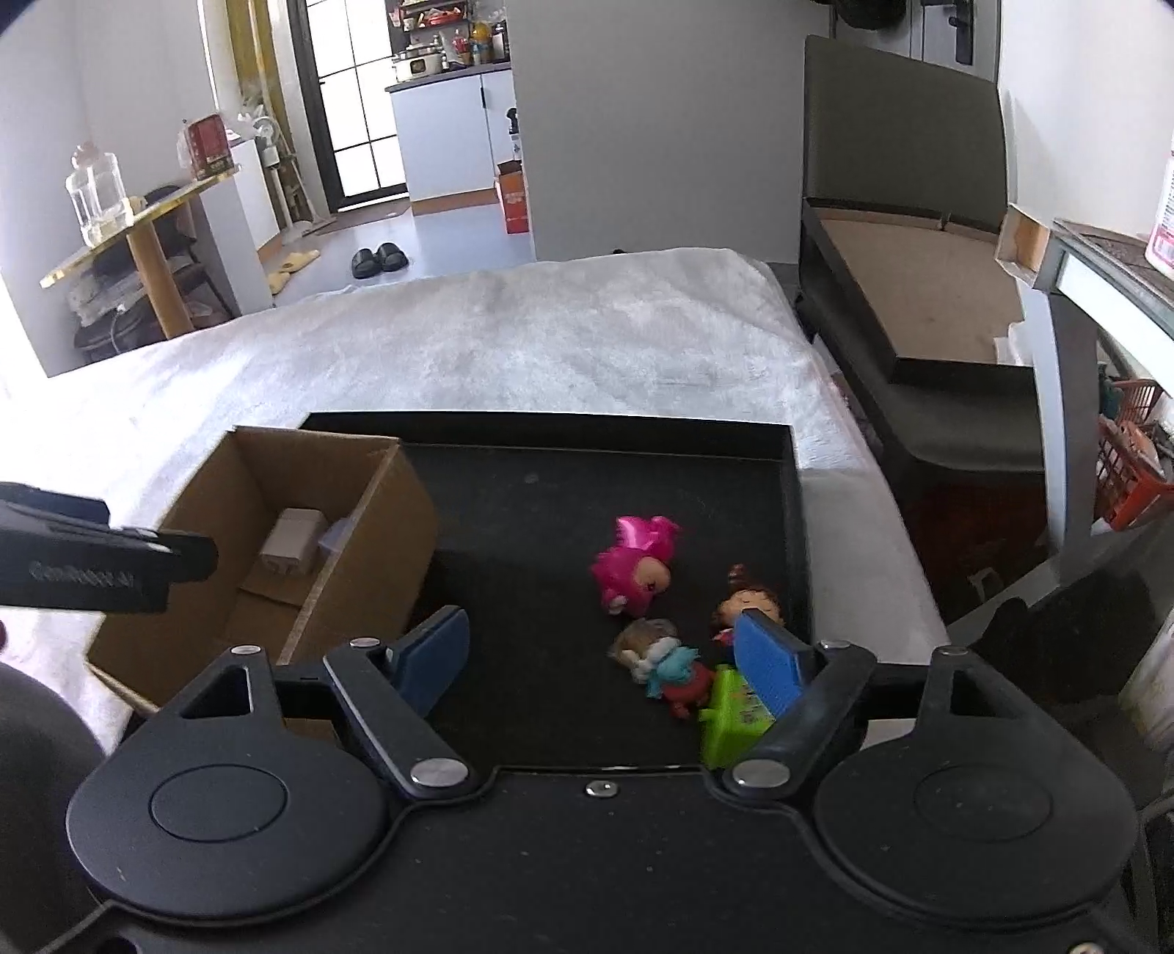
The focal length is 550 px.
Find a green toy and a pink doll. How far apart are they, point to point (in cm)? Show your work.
Green toy: pixel (735, 720), depth: about 22.5 cm
Pink doll: pixel (629, 574), depth: about 30.4 cm
Gap across the image: about 7.1 cm
Depth gap = 30.4 - 22.5 = 7.9 cm
Total distance = sqrt(gap across the image^2 + depth gap^2) = sqrt(7.1^2 + 7.9^2) = 10.6 cm
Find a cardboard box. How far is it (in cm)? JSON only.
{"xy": [258, 472], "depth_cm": 34.0}
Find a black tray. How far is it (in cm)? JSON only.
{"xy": [532, 494], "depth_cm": 39.3}
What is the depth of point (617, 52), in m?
1.15
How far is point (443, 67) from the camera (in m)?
2.03
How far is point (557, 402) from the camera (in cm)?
48.6
